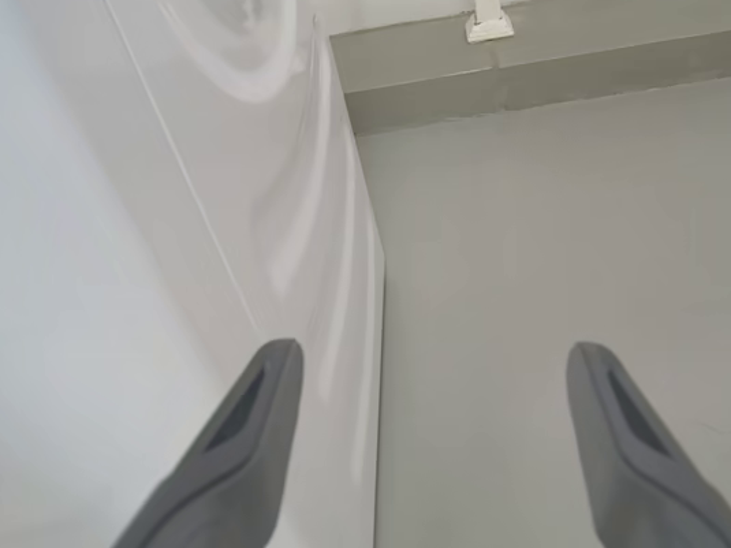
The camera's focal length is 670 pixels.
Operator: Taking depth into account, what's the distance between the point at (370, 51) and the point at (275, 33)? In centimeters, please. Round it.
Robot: 64 cm
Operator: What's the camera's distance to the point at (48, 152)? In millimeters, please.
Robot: 205 mm
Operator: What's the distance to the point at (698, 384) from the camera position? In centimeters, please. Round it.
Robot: 55 cm
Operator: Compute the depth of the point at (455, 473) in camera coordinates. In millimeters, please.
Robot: 546 mm
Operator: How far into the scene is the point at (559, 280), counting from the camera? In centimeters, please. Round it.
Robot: 69 cm
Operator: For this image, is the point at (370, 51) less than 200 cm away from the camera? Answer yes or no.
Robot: Yes
